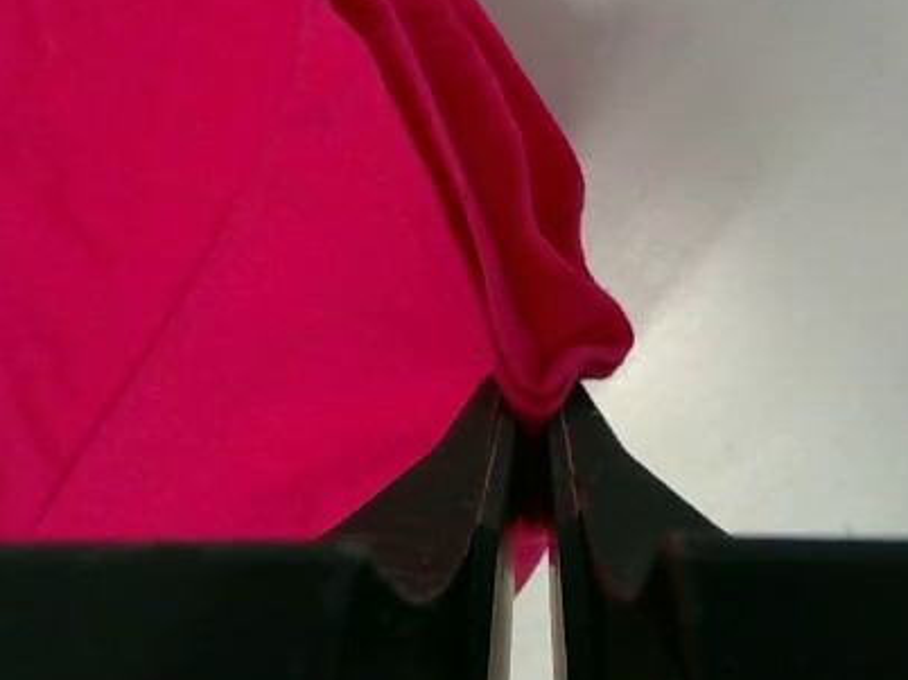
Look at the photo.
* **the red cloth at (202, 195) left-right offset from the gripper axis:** left: 0.09 m
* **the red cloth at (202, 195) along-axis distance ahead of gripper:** 0.09 m
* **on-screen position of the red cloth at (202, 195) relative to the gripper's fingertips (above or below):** above
